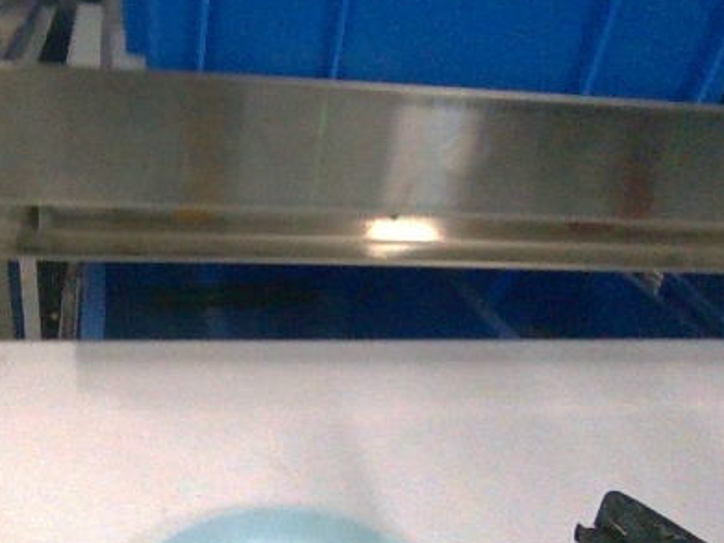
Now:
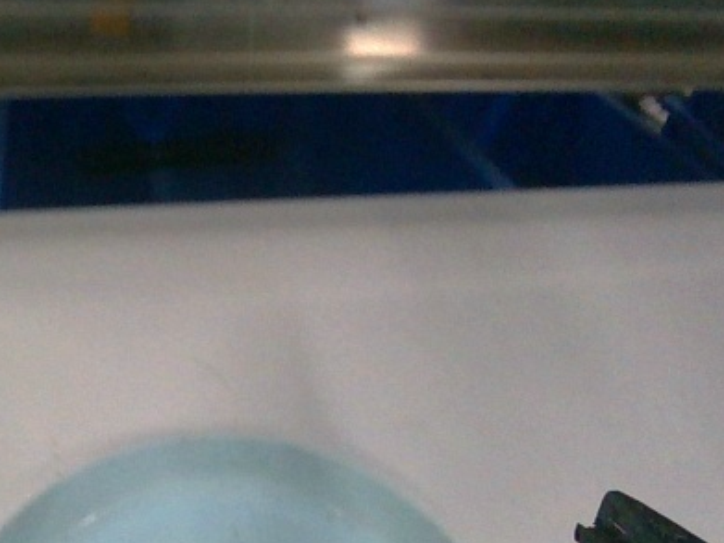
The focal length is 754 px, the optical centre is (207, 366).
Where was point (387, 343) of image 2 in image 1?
[414, 452]
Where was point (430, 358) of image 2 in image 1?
[447, 465]
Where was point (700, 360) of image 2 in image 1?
[663, 477]
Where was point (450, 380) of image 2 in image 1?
[463, 482]
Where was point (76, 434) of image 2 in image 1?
[180, 505]
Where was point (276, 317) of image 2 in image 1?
[328, 428]
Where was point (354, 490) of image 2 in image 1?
out of view
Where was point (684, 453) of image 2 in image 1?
out of view
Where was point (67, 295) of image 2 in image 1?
[170, 404]
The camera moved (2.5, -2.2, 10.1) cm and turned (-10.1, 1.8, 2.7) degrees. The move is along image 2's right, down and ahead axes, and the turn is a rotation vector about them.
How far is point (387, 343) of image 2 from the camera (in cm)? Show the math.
Same point in image 1: (414, 452)
Lens distortion: small
With the camera's turn undone = (414, 452) rotated by (10.1, -1.8, -2.7) degrees = (389, 309)
Disparity in y = 309 - 343 = -34 px
Pixels from centre = 309 - 366 = -57 px
Depth = (focal length * move down - pixels from centre * move ahead) / disparity = (754 * (-2.2) - (-57) * 10.1) / (-34) = (-1658.8 - (-575.7)) / (-34) = -1083.1 / (-34) = 31.9 cm
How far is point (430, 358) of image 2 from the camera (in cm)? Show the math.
Same point in image 1: (447, 465)
Lens distortion: small
With the camera's turn undone = (447, 465) rotated by (10.1, -1.8, -2.7) degrees = (421, 321)
Disparity in y = 321 - 358 = -37 px
Pixels from centre = 321 - 366 = -45 px
Depth = (focal length * move down - pixels from centre * move ahead) / disparity = (754 * (-2.2) - (-45) * 10.1) / (-37) = (-1658.8 - (-454.5)) / (-37) = -1204.3 / (-37) = 32.5 cm
